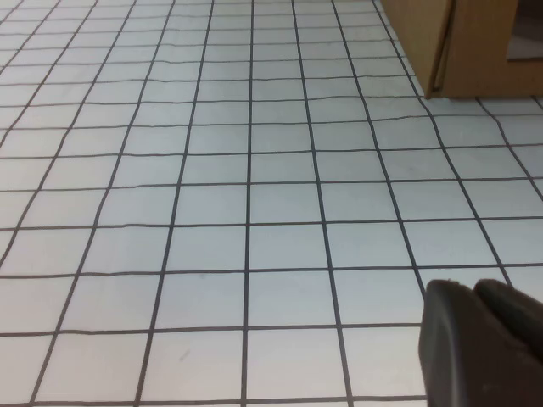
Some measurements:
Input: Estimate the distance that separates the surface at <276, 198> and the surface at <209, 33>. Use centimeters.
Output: 27.1cm.
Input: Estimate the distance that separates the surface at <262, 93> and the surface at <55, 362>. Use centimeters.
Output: 27.2cm.
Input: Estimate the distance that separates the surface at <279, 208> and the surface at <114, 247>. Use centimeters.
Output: 10.3cm.
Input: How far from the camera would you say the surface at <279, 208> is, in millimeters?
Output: 324mm.
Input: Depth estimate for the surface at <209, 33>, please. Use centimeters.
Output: 52.9cm.
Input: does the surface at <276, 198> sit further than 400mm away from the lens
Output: Nope.
